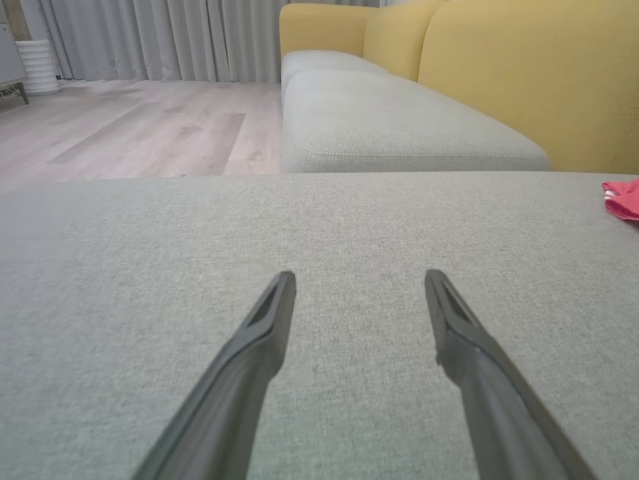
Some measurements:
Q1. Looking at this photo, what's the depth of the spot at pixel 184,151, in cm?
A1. 159.3 cm.

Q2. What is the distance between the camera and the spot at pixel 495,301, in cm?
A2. 19.0 cm.

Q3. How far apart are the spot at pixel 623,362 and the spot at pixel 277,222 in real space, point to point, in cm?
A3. 24.8 cm.

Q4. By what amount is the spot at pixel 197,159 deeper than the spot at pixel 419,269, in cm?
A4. 129.1 cm.

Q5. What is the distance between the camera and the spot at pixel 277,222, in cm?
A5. 27.4 cm.

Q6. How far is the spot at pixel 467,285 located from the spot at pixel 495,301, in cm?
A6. 2.0 cm.

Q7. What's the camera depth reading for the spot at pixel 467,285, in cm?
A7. 20.2 cm.

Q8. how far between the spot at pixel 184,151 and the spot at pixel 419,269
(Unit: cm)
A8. 159.5 cm.

